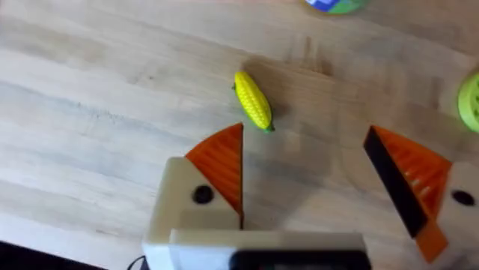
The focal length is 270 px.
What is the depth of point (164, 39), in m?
0.409
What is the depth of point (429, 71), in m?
0.425
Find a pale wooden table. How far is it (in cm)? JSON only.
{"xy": [97, 112], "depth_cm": 39.6}
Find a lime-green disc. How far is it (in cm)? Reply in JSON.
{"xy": [471, 103], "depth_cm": 40.4}
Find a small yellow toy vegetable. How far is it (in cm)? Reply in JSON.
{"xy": [254, 100], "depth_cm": 37.1}
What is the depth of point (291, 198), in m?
0.401
